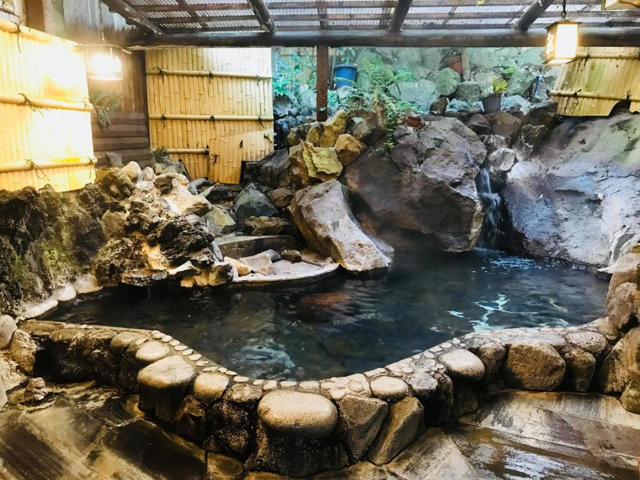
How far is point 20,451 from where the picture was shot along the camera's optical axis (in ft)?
8.58

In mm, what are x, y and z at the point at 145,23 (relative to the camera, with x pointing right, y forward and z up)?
(-2933, 6758, 3649)

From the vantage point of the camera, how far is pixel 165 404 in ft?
9.34

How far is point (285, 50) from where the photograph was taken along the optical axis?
13.0 meters

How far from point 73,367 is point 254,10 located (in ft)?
17.8

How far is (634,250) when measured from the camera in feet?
11.6

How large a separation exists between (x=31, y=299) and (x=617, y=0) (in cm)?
561

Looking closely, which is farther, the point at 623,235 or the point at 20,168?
the point at 623,235

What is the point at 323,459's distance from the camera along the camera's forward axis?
2.51m

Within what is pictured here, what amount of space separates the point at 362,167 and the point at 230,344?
15.5 feet

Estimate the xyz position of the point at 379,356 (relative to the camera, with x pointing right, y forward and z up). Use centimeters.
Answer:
(58, 391, -114)

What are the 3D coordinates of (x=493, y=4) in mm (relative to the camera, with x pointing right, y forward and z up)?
(2677, 6191, 3642)

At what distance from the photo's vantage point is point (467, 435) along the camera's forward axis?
9.29 ft

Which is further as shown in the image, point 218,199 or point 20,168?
point 218,199

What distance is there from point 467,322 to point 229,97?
24.0ft

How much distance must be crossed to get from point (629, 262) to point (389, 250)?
4126 mm

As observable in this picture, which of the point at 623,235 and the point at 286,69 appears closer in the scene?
the point at 623,235

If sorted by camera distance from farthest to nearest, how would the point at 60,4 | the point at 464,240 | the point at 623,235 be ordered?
the point at 464,240, the point at 623,235, the point at 60,4

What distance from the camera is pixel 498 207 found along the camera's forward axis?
8281 mm

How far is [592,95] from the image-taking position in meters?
8.80

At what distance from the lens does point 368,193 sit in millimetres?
7676

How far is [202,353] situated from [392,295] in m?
2.71

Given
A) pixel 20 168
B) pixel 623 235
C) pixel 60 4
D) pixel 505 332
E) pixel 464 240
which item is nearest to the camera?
pixel 505 332
